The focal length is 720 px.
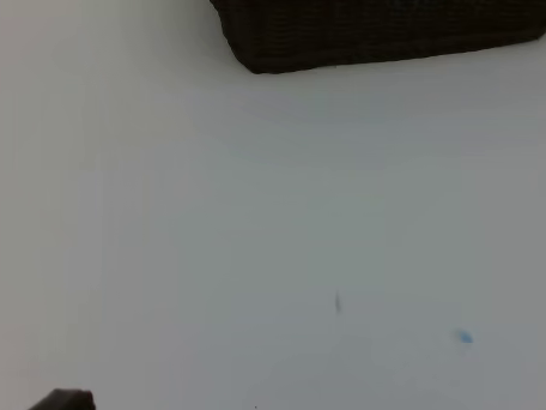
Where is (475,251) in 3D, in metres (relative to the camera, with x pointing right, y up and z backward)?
(0.124, -0.028, -0.439)

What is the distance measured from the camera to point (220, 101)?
21.26 inches

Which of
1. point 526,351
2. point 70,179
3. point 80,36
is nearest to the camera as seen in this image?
point 526,351

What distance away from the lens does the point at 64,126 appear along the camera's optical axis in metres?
0.525

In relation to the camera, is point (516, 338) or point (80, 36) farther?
point (80, 36)

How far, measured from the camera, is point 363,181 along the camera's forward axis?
48.1 centimetres

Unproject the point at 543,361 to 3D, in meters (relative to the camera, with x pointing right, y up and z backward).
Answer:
(0.147, -0.085, -0.387)

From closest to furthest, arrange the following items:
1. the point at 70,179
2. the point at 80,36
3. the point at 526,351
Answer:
the point at 526,351
the point at 70,179
the point at 80,36

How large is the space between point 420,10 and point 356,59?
6.1 centimetres

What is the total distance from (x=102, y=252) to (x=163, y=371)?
0.093m

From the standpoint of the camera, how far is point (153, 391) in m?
0.386

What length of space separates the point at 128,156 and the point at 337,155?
0.142 meters

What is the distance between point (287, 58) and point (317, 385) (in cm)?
25.8

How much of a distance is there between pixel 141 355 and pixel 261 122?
19.7 centimetres

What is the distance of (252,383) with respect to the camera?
1.268 feet

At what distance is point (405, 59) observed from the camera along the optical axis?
0.562 m

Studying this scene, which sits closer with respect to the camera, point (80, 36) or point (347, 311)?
point (347, 311)

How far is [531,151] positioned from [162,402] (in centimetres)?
29.7

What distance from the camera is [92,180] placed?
0.490 m

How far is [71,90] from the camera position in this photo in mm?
551

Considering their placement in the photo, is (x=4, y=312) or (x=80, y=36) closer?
(x=4, y=312)

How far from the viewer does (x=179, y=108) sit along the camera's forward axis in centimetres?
53.5

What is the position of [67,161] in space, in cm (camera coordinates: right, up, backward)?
(-13.8, 2.9, -50.2)
